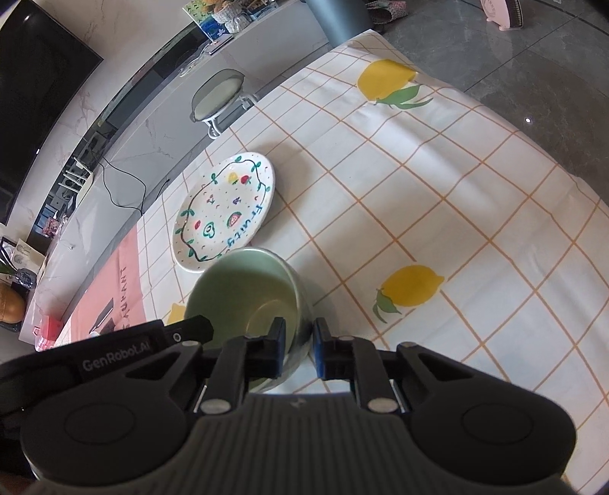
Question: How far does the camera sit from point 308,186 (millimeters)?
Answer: 252 millimeters.

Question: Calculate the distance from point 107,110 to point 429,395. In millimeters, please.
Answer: 1689 millimeters.

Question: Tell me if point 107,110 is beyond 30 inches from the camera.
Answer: Yes.

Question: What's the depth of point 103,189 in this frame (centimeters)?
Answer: 117.6 centimeters.

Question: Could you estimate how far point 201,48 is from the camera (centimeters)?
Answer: 113.7 centimeters.

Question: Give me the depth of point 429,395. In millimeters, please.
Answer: 59 millimeters.

